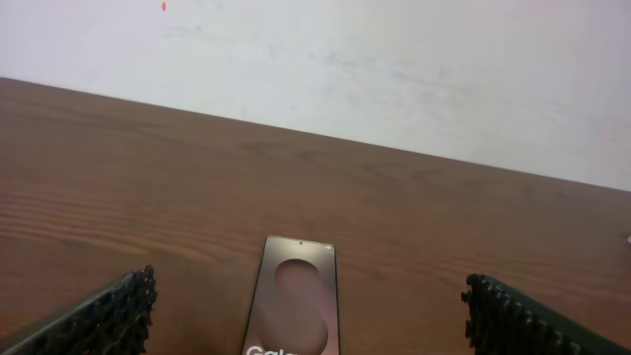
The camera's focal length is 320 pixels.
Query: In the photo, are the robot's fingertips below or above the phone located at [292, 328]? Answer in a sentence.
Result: The robot's fingertips appear above the phone located at [292, 328] in the photo.
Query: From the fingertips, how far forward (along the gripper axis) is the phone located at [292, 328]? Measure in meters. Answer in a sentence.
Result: The axial distance from the jaws to the phone located at [292, 328] is 0.115 meters.
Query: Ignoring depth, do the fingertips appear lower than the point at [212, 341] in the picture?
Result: No.
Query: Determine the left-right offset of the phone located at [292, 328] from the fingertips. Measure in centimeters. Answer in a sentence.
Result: Lining my fingers up with the phone located at [292, 328] takes a sideways move of 2.1 centimeters left.
